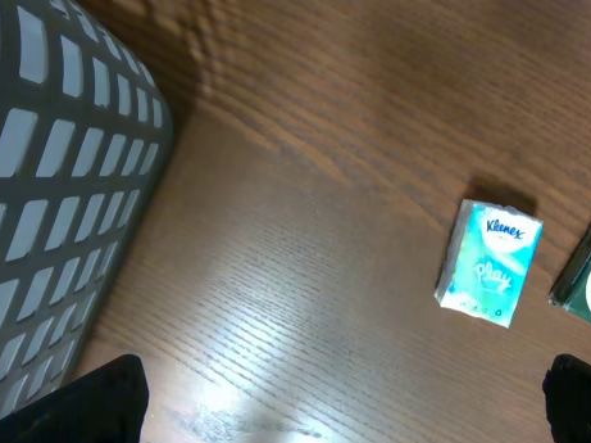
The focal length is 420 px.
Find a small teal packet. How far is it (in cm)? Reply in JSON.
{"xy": [496, 233], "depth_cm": 27.4}
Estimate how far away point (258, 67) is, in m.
0.300
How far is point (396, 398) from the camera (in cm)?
31.8
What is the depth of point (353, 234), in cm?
30.8
